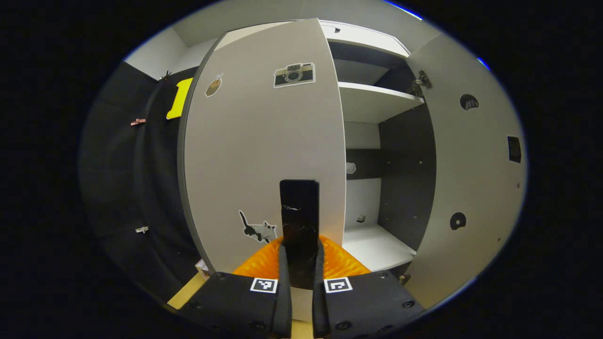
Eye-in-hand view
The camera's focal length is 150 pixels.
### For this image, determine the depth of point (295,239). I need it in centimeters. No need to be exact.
12 cm

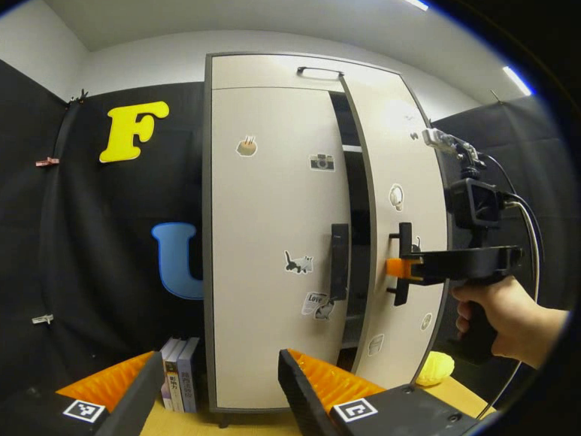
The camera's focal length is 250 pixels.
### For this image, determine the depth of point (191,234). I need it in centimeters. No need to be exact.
80 cm

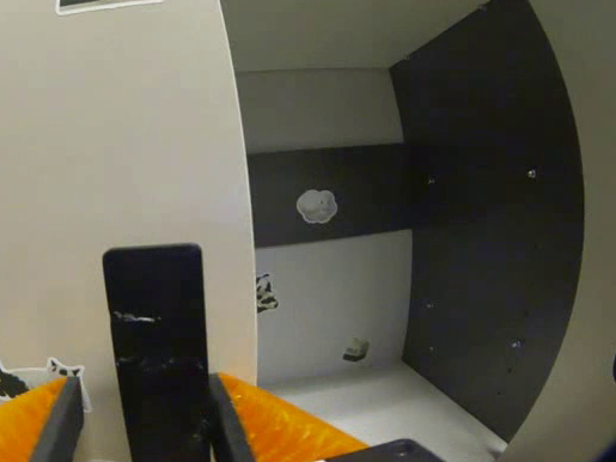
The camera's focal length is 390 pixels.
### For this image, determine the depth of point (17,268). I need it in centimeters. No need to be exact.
13 cm

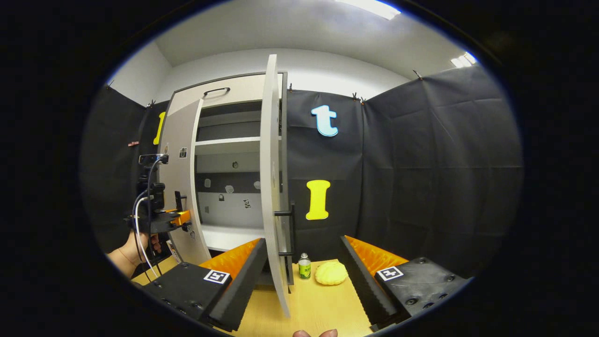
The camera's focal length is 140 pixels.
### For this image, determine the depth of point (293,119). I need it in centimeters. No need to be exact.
70 cm

